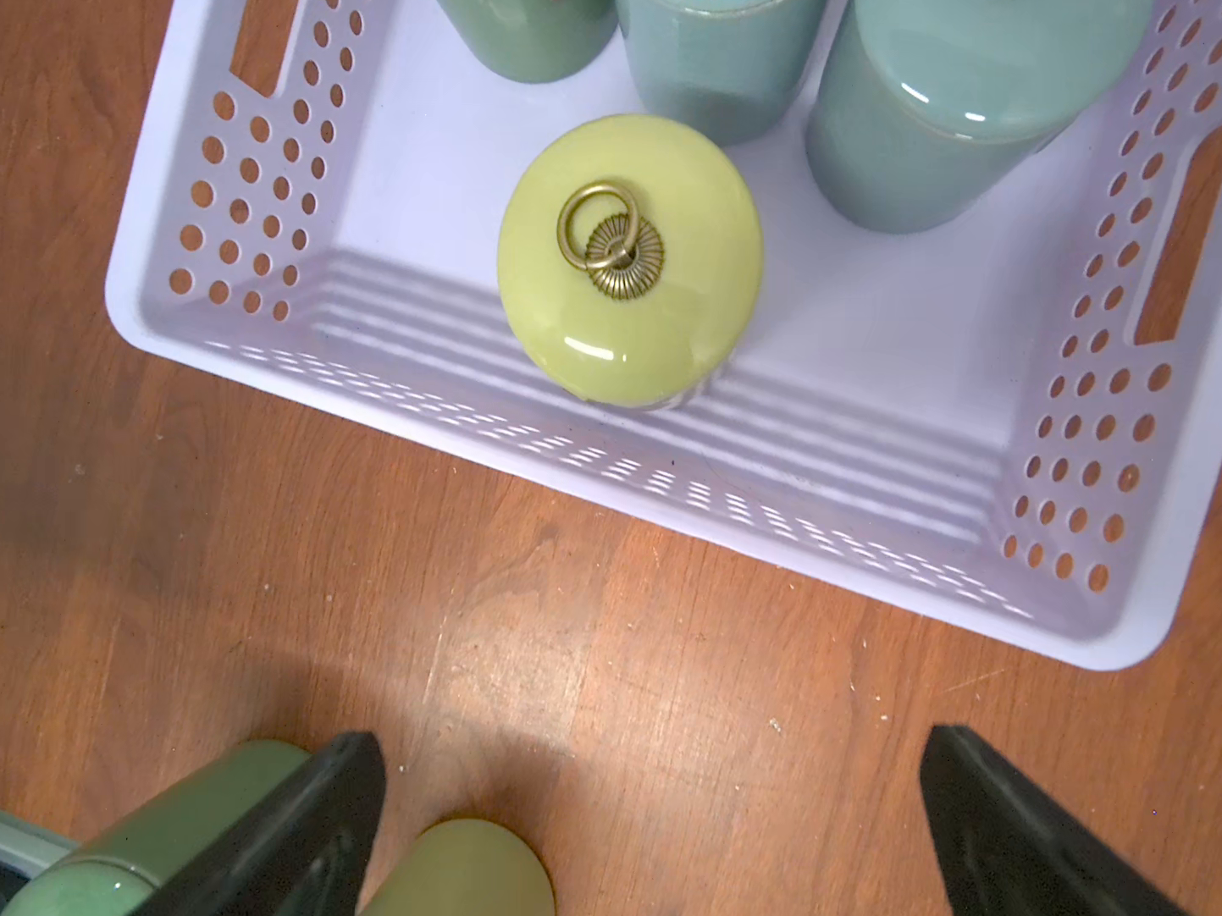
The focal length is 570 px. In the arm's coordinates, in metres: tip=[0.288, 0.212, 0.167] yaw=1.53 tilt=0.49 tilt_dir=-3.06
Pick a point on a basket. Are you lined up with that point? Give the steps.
Basket: pixel (945, 444)
Spot straight below the gripper: (682, 571)
Error right in the image ≈ 0.111 m
Error up in the image ≈ 0.054 m
Image right, in the arm's axes = (cos(yaw), sin(yaw)) = (cos(1.53), sin(1.53)) = (0.041, 0.999)
Image up, in the arm's axes = (-sin(yaw), cos(yaw)) = (-0.999, 0.041)
Move = error right · image right + error up · image up = 0.111 · (0.041, 0.999) + 0.054 · (-0.999, 0.041) = (-0.049, 0.113) m
New position = tip + move = (0.288, 0.212) + (-0.049, 0.113) = (0.239, 0.325) m
Length of the move = √((-0.049)² + 0.113²) = 0.123 m
Lined up (within 0.02 m)? 0.123 ≥ 0.02, so no
